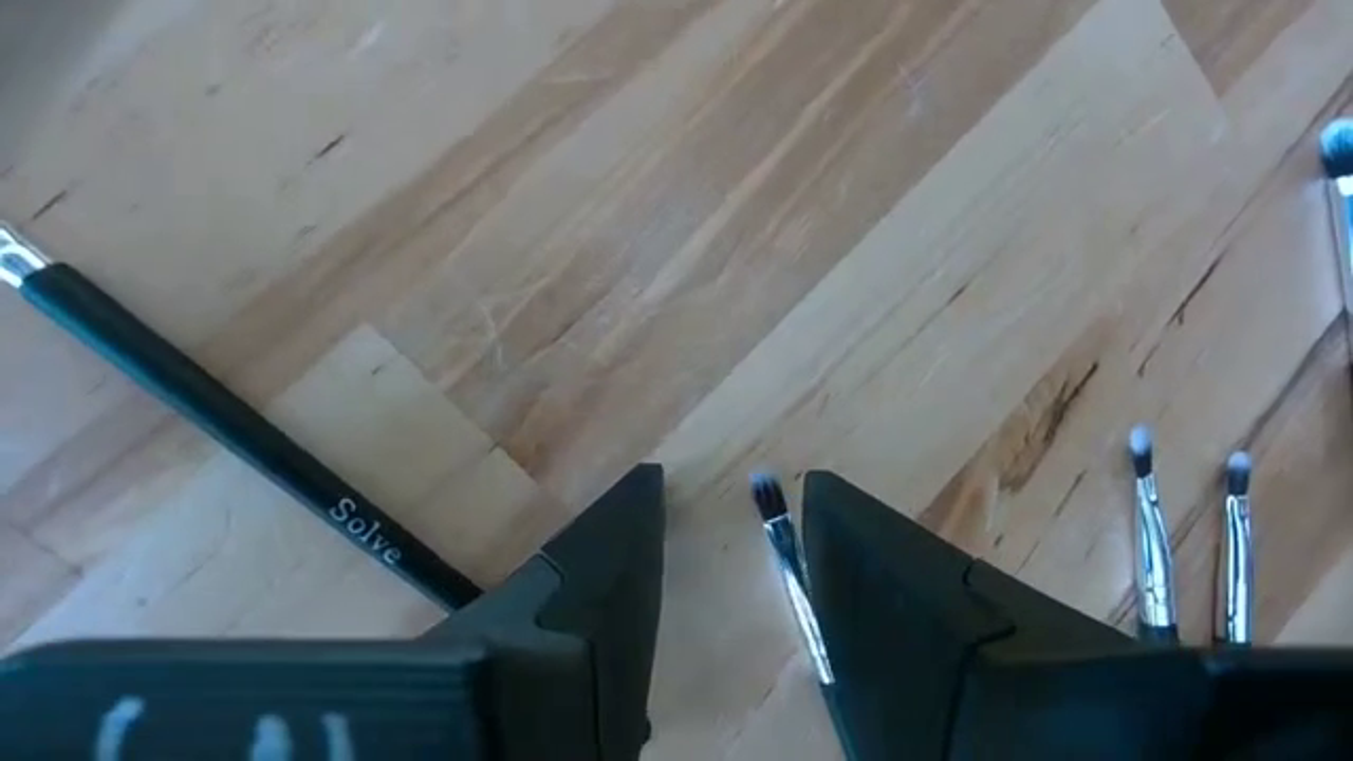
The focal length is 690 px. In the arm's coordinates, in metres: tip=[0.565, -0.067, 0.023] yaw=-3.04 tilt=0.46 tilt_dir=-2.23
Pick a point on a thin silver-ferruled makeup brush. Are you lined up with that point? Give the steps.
Thin silver-ferruled makeup brush: pixel (787, 569)
Going straight down, the gripper lands at: (744, 507)
Offset right in the picture ≈ 0.006 m
Offset up in the picture ≈ -0.010 m
Picture right, in the arm's axes = (cos(yaw), sin(yaw)) = (cos(-3.04), sin(-3.04)) = (-0.995, -0.101)
Picture up, in the arm's axes = (-sin(yaw), cos(yaw)) = (0.101, -0.995)
Move = offset right · picture right + offset up · picture up = 0.006 · (-0.995, -0.101) + (-0.010) · (0.101, -0.995) = (-0.007, 0.009) m
Target = tip + move = (0.565, -0.067) + (-0.007, 0.009) = (0.558, -0.058) m
Length of the move = √((-0.007)² + 0.009²) = 0.011 m
Lined up (within 0.02 m)? 0.011 < 0.02, so yes
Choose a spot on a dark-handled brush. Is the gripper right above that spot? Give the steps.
Dark-handled brush: pixel (212, 413)
Going straight down, the gripper lands at: (744, 507)
Offset right in the picture ≈ -0.072 m
Offset up in the picture ≈ 0.016 m
Picture right, in the arm's axes = (cos(yaw), sin(yaw)) = (cos(-3.04), sin(-3.04)) = (-0.995, -0.101)
Picture up, in the arm's axes = (-sin(yaw), cos(yaw)) = (0.101, -0.995)
Move = offset right · picture right + offset up · picture up = -0.072 · (-0.995, -0.101) + 0.016 · (0.101, -0.995) = (0.073, -0.009) m
Target = tip + move = (0.565, -0.067) + (0.073, -0.009) = (0.638, -0.076) m
Length of the move = √(0.073² + (-0.009)²) = 0.074 m
Lined up (within 0.02 m)? 0.074 ≥ 0.02, so no
